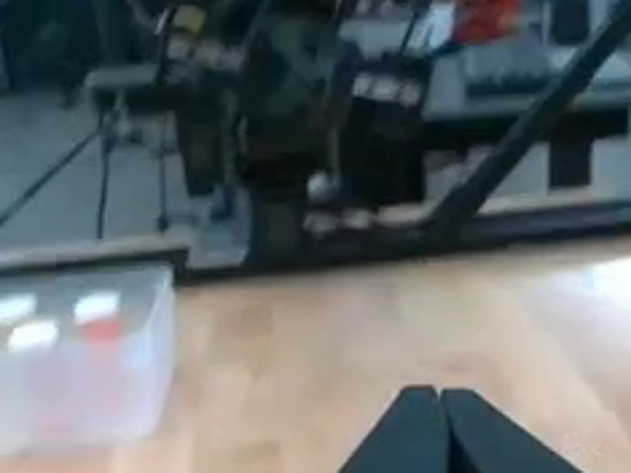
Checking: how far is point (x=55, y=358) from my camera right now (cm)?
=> 48.2
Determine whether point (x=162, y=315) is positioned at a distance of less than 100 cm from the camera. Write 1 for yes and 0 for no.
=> 1
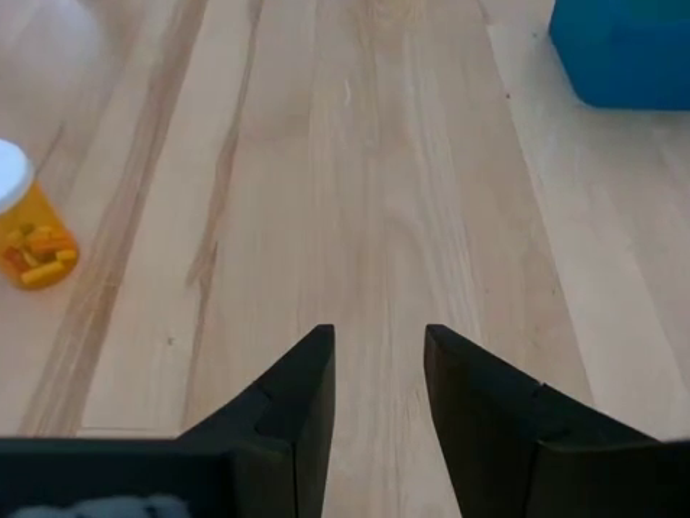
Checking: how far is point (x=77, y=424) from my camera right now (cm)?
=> 20.2
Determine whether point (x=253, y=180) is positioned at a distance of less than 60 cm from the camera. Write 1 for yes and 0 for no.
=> 1
